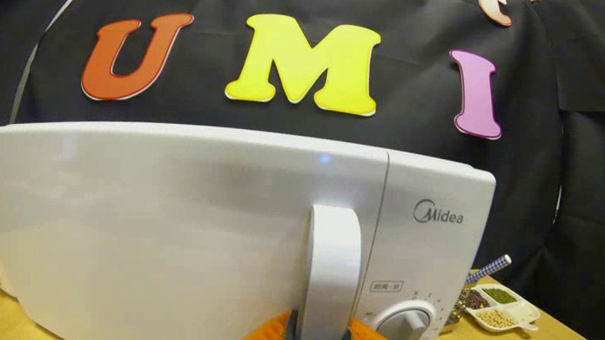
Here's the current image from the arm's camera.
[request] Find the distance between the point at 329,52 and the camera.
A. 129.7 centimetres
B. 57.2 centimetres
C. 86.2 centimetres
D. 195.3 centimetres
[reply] B.
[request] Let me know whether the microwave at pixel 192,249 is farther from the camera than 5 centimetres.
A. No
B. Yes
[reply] B.
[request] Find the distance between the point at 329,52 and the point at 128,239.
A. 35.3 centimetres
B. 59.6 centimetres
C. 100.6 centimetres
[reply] B.
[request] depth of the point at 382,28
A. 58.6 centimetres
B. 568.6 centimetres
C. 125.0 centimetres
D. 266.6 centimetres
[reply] A.
